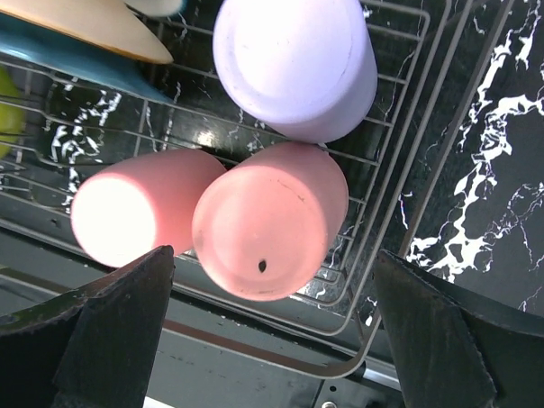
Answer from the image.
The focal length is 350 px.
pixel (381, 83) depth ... 0.273 m.
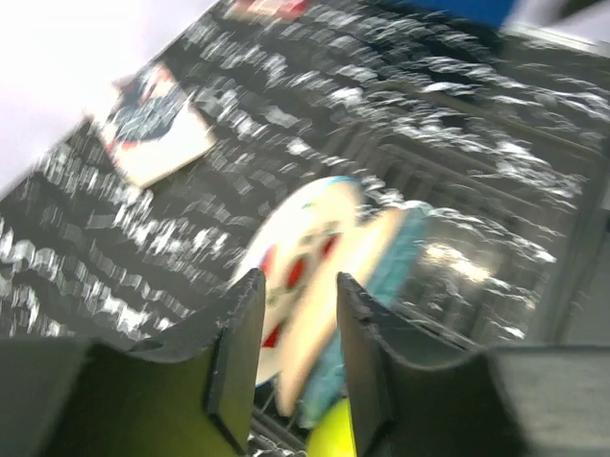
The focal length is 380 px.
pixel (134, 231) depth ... 0.507 m.
